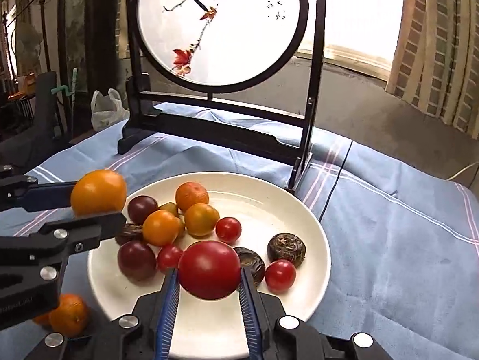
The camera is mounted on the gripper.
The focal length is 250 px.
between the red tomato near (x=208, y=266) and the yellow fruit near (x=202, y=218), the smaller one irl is the red tomato.
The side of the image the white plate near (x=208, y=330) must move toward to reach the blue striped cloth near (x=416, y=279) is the right.
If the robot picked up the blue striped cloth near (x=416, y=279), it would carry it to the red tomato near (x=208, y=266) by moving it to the left in the frame.
